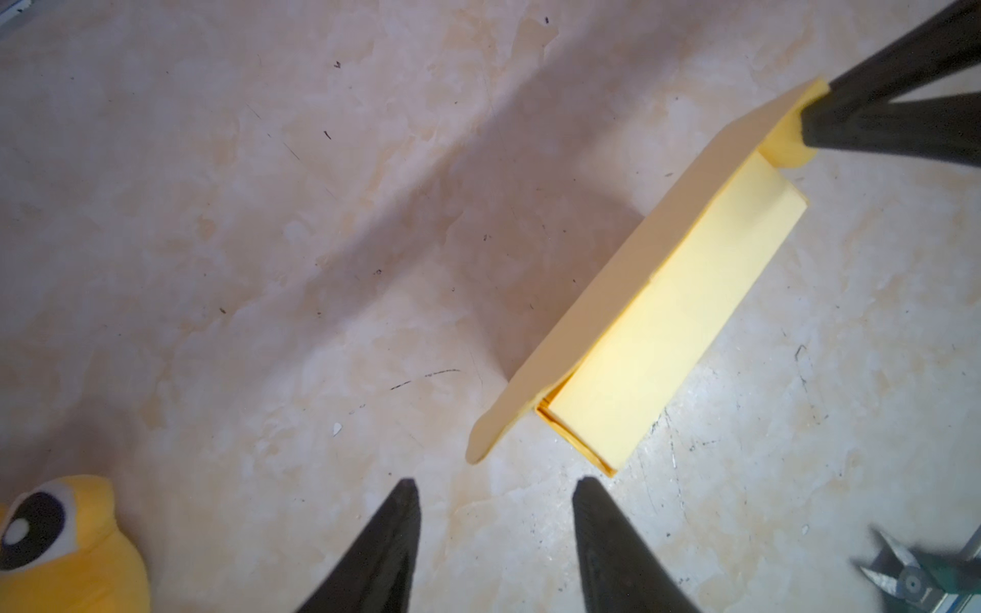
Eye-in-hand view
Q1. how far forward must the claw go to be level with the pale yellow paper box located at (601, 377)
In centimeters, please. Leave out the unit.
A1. 5.2

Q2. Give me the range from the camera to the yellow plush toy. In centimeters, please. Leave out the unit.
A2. 16.7

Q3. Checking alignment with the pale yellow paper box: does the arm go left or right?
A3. right

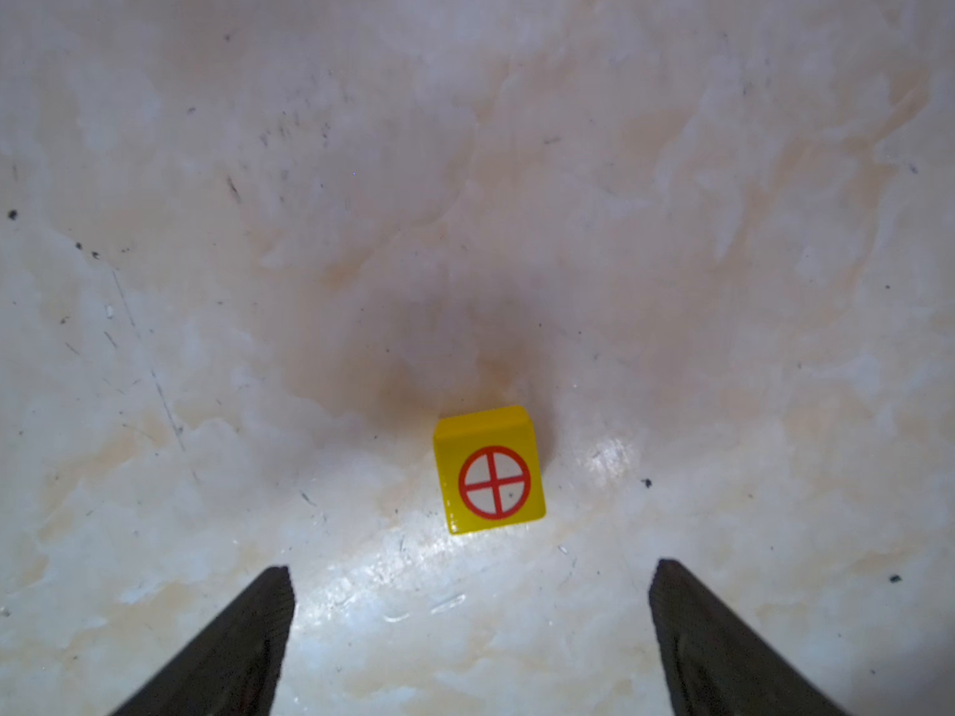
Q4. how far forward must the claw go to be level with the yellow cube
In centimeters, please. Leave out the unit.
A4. 3.4

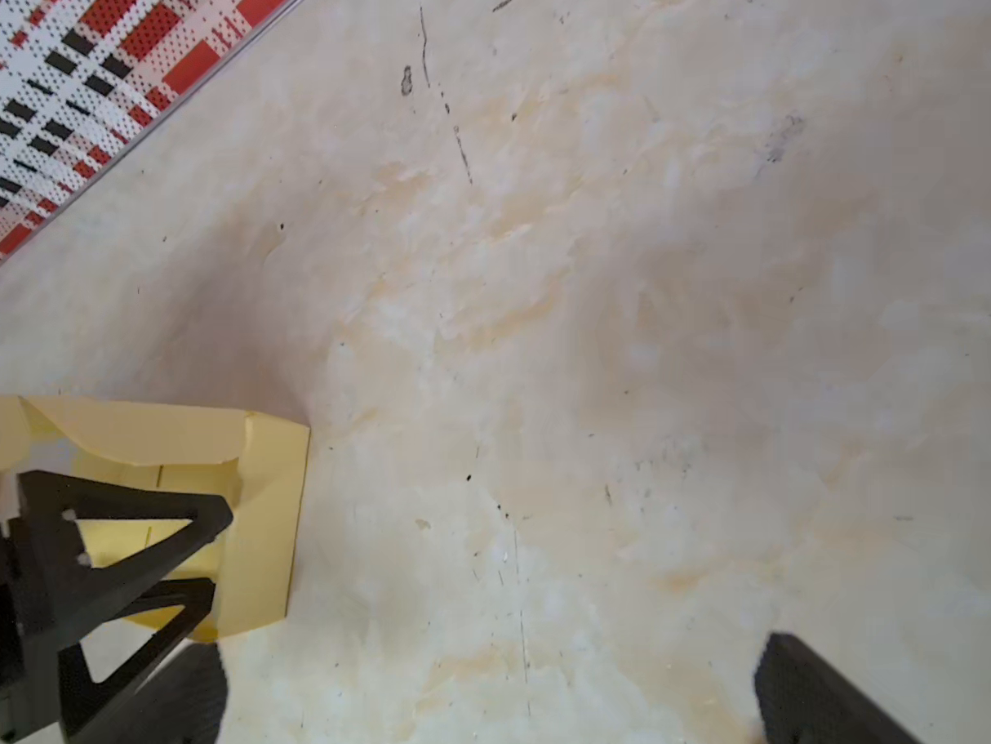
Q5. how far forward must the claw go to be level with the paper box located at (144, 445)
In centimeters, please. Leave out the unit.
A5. 15.2

